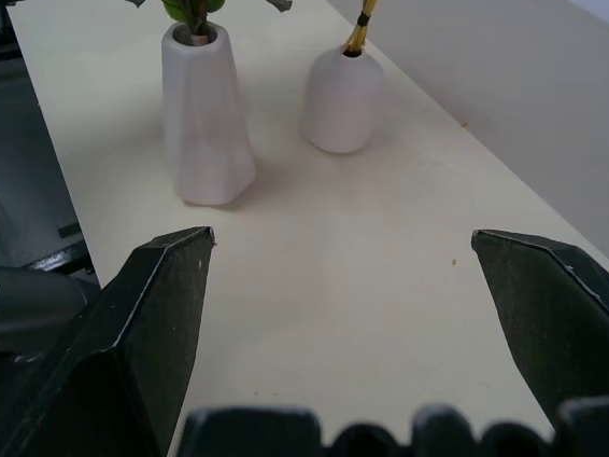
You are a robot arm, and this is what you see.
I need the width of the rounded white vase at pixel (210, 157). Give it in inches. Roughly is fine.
Approx. 2 inches.

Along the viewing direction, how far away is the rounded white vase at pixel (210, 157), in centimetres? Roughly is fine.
Approx. 31 centimetres.

